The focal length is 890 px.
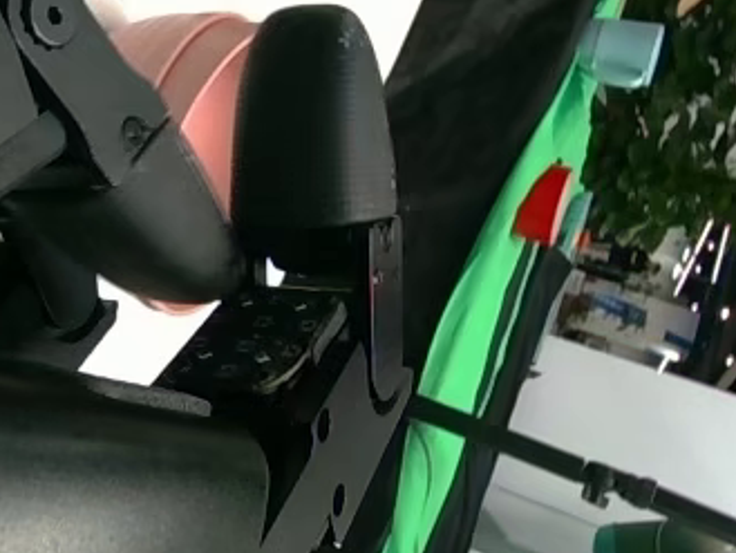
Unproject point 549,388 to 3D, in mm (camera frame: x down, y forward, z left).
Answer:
(238, 1946, -384)

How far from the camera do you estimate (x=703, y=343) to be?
192.79 inches

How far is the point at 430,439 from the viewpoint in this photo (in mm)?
1054

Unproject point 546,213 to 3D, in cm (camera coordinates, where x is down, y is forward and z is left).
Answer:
(-6.8, 96.8, -19.0)

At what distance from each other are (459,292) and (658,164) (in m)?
2.753

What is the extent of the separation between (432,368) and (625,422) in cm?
104.5

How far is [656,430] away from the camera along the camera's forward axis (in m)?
1.897

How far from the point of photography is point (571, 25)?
1.044 meters

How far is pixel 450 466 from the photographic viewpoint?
3.723 feet

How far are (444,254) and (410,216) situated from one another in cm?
5.5

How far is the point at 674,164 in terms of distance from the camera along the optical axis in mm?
3506

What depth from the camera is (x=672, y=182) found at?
3517 millimetres

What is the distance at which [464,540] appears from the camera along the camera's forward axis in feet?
4.947

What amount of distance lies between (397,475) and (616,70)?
0.542 metres

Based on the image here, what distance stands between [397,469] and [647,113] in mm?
2806

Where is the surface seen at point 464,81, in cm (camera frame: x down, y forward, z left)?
(-22.0, 100.1, -10.7)

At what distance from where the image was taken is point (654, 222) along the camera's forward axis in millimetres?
3608
